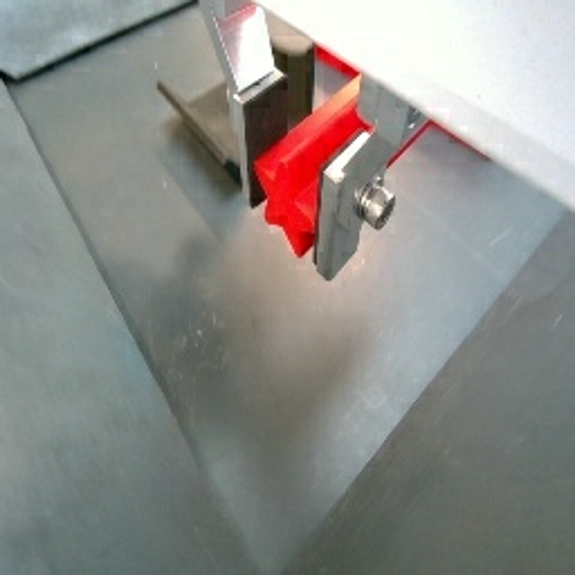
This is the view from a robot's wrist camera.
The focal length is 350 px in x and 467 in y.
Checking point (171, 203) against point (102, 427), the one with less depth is point (102, 427).
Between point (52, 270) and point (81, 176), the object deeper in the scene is point (81, 176).
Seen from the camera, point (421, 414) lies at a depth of 8.6 inches.
